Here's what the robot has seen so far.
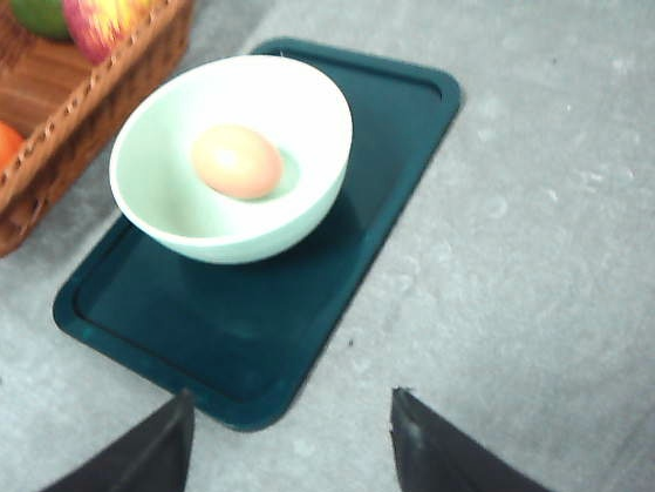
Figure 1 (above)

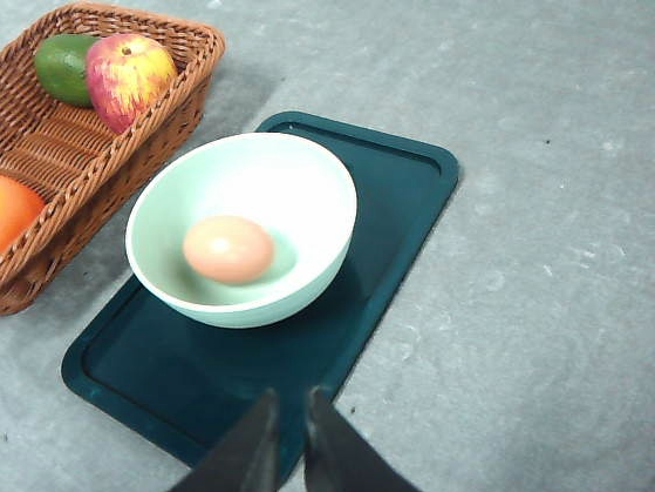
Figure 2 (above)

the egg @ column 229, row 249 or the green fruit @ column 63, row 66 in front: egg
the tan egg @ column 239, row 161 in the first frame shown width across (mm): 56
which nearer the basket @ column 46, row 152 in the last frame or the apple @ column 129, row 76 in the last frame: apple
